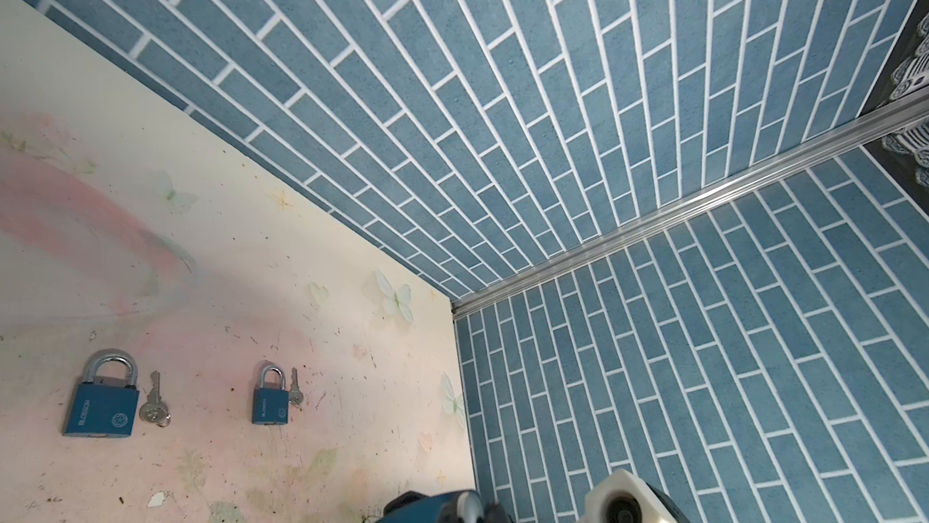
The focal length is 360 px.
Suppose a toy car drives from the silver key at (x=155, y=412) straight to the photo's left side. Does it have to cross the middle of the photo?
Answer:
No.
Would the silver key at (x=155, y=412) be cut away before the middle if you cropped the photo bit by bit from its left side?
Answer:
Yes.
